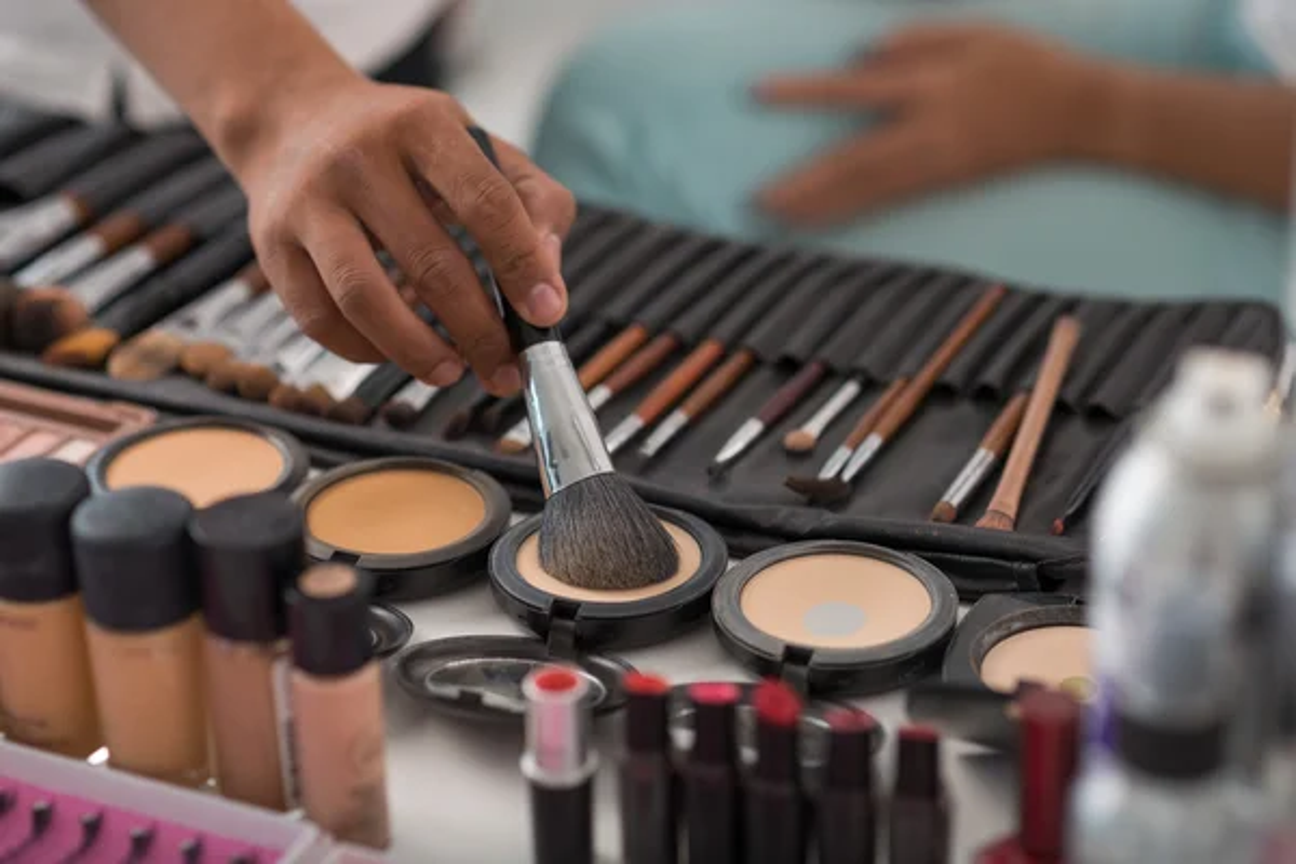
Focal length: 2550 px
the black bottle cap near 247,564 or the makeup brush near 579,469 farther away = makeup brush
distance from the makeup brush near 579,469 to the round compact near 837,616 (cm) = 8.6
the open compact case near 560,625 → the point at 137,672 length (cm) = 12.5
the open compact case near 560,625 distance from lens (cm) = 72.5
range to the black compact lid near 497,677 (cm) = 71.7
distance between the black bottle cap near 247,564 and the point at 636,454 (cm) = 21.9
far object the round compact near 837,616 vs the point at 1182,506 = round compact near 837,616
camera depth of the concealer tube near 249,640 (cm) = 64.4
